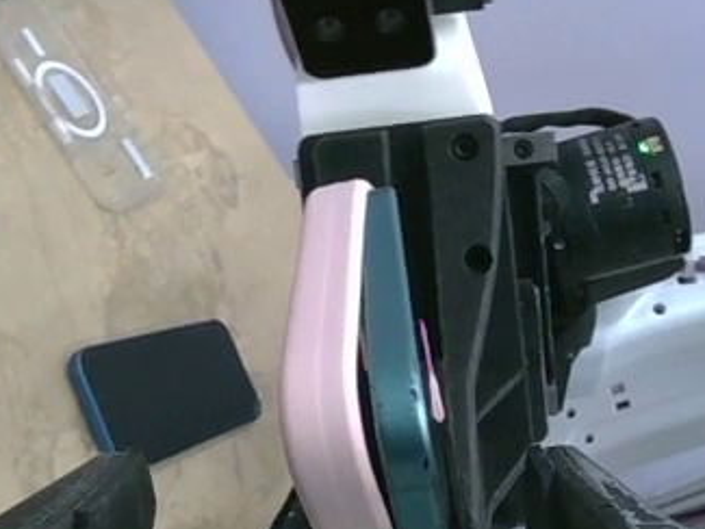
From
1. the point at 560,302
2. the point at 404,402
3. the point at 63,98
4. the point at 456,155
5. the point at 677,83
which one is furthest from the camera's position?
the point at 677,83

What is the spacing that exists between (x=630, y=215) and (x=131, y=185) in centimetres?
37.0

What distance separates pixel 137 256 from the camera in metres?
0.586

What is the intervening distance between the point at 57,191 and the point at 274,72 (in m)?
0.308

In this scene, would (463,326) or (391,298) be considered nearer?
(391,298)

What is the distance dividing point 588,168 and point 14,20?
1.319 ft

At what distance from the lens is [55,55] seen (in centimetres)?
61.3

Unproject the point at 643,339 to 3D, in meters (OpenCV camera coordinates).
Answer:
(0.132, 0.034, 0.415)

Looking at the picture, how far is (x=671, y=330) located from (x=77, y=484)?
13.48 inches

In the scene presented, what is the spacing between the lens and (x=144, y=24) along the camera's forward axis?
0.723 metres

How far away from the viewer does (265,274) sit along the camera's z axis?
2.312 feet

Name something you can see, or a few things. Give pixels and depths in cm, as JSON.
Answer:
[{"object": "slim teal phone", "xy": [408, 434], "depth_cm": 13.5}]

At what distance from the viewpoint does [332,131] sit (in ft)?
0.925

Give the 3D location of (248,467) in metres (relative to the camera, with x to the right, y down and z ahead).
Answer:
(-0.065, 0.127, 0.581)

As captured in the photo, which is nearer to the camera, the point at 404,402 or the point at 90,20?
the point at 404,402

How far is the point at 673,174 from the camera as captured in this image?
0.343 meters

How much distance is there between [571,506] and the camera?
0.379 ft

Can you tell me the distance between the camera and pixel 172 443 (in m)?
0.522
